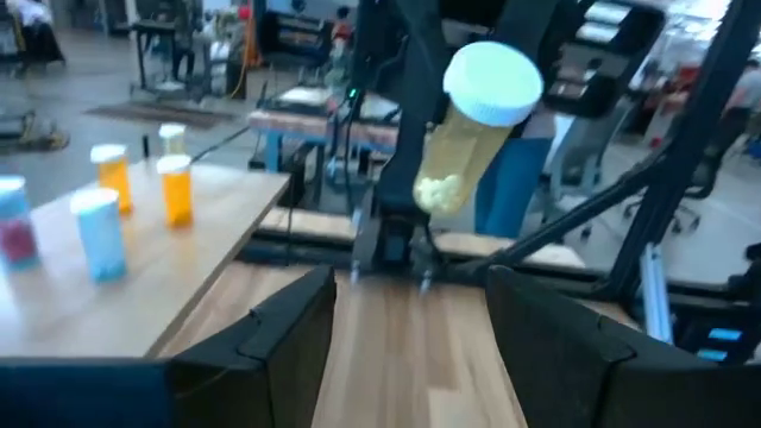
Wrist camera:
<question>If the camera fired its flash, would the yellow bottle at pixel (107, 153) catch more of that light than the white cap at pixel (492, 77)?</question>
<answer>No.</answer>
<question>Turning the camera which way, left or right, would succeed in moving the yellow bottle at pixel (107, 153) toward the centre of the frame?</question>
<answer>Left.</answer>
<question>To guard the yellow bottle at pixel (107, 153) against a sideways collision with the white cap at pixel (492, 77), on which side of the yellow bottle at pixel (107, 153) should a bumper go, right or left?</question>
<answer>Right.</answer>
